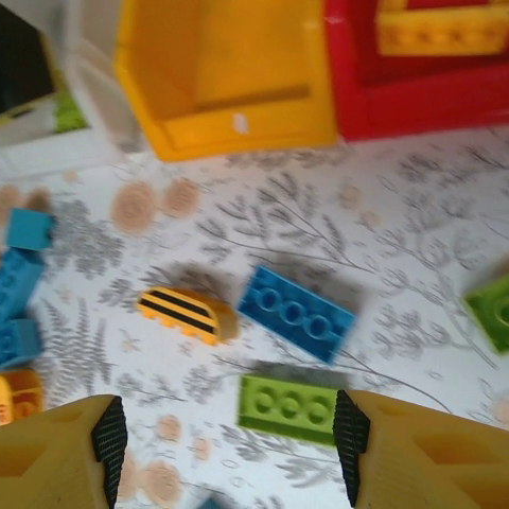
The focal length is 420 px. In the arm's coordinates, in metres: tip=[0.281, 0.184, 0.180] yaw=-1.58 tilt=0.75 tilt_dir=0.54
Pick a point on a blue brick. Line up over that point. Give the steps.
Blue brick: pixel (296, 313)
Spot straight below the gripper: (351, 360)
Gap right in the picture ~ -0.025 m
Gap up in the picture ~ 0.028 m
Picture right, in the arm's axes = (cos(yaw), sin(yaw)) = (cos(-1.58), sin(-1.58)) = (-0.009, -1.000)
Picture up, in the arm's axes = (-sin(yaw), cos(yaw)) = (1.000, -0.009)
Move = gap right * picture right + gap up * picture up = -0.025 * (-0.009, -1.000) + 0.028 * (1.000, -0.009) = (0.028, 0.025) m
New position = tip + move = (0.281, 0.184) + (0.028, 0.025) = (0.309, 0.209) m
Distance to move = sqrt(0.028**2 + 0.025**2) = 0.038 m
Lined up to begin with (within 0.02 m)? 0.038 >= 0.02, so no
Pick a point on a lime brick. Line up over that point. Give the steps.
Lime brick: pixel (291, 406)
Spot straight below the gripper: (351, 360)
Gap right in the picture ~ -0.035 m
Gap up in the picture ~ -0.026 m
Picture right, in the arm's axes = (cos(yaw), sin(yaw)) = (cos(-1.58), sin(-1.58)) = (-0.009, -1.000)
Picture up, in the arm's axes = (-sin(yaw), cos(yaw)) = (1.000, -0.009)
Move = gap right * picture right + gap up * picture up = -0.035 * (-0.009, -1.000) + (-0.026) * (1.000, -0.009) = (-0.026, 0.035) m
New position = tip + move = (0.281, 0.184) + (-0.026, 0.035) = (0.255, 0.219) m
Distance to move = sqrt((-0.026)**2 + 0.035**2) = 0.044 m
Lined up to begin with (within 0.02 m)? 0.044 >= 0.02, so no
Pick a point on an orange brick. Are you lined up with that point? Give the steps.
Orange brick: pixel (444, 32)
Spot straight below the gripper: (351, 360)
Gap right in the picture ~ 0.065 m
Gap up in the picture ~ 0.171 m
Picture right, in the arm's axes = (cos(yaw), sin(yaw)) = (cos(-1.58), sin(-1.58)) = (-0.009, -1.000)
Picture up, in the arm's axes = (-sin(yaw), cos(yaw)) = (1.000, -0.009)
Move = gap right * picture right + gap up * picture up = 0.065 * (-0.009, -1.000) + 0.171 * (1.000, -0.009) = (0.170, -0.067) m
New position = tip + move = (0.281, 0.184) + (0.170, -0.067) = (0.451, 0.117) m
Distance to move = sqrt(0.170**2 + (-0.067)**2) = 0.183 m
Lined up (within 0.02 m)? 0.183 >= 0.02, so no
